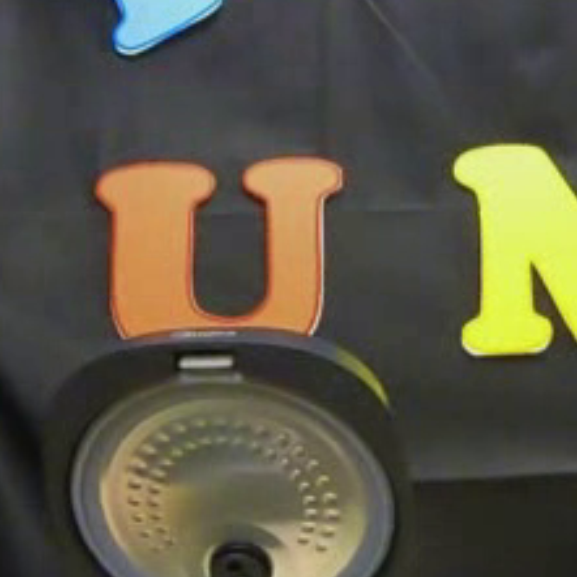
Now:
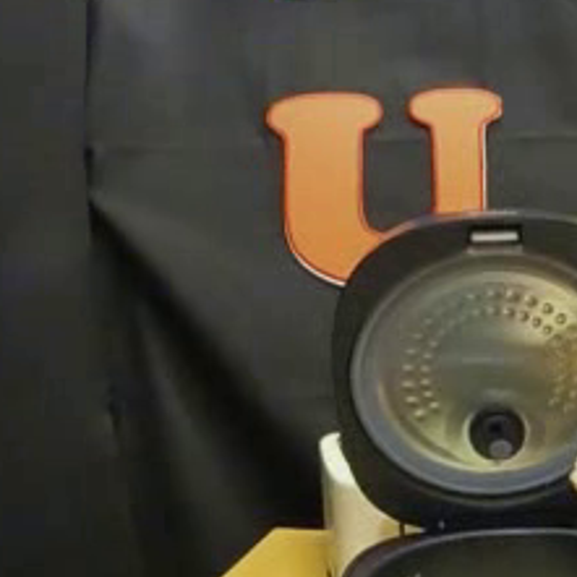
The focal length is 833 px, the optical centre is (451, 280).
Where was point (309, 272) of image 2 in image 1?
[137, 354]
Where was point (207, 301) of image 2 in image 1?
[32, 382]
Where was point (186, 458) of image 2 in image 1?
[19, 535]
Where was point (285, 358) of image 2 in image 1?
hidden
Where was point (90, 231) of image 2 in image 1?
out of view
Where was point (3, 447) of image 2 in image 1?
out of view
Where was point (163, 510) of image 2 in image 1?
out of view
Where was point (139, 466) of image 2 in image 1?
out of view
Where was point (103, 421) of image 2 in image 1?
out of view
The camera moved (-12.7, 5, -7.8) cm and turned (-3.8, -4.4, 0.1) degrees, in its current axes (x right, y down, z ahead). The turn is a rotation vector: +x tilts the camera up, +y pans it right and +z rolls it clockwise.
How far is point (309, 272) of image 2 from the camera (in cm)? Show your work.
Same point in image 1: (137, 354)
Lens distortion: too large to triangulate
Estimated depth: about 106.6 cm
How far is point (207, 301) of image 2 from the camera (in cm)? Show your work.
Same point in image 1: (32, 382)
Lens distortion: too large to triangulate
Estimated depth: about 106.2 cm
